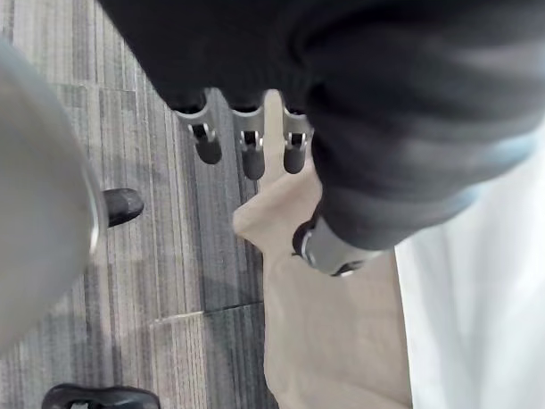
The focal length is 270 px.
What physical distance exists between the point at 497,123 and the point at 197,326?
58.4cm

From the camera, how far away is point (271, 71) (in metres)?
0.06

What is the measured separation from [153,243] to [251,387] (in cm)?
36.1

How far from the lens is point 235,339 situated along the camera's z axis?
56.0 cm

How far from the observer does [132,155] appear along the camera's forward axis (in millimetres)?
542

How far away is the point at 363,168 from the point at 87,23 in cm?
71.2

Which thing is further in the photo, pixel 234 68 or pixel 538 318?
pixel 538 318

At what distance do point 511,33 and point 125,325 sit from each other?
0.60m

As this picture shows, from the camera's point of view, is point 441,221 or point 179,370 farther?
point 179,370

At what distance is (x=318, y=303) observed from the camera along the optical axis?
0.926 ft

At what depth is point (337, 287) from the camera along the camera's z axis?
255 millimetres

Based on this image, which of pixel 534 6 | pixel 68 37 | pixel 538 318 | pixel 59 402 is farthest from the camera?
pixel 68 37

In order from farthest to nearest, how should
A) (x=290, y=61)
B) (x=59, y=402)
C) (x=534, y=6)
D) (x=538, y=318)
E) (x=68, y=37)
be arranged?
(x=68, y=37) > (x=59, y=402) > (x=538, y=318) > (x=290, y=61) > (x=534, y=6)

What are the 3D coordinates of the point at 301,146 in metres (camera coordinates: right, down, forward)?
(0.017, -0.035, 0.163)

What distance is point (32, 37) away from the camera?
0.51 meters

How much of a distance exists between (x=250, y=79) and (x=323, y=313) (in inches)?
10.18

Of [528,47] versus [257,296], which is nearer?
[528,47]

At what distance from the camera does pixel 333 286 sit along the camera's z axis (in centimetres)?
26.1

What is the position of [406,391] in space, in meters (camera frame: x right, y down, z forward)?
(0.099, 0.138, 0.193)

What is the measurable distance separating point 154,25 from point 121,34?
0.042 feet

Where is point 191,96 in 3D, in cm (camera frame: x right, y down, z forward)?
(-3.2, -4.3, 10.9)

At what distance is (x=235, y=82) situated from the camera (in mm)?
74

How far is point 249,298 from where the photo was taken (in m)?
0.58
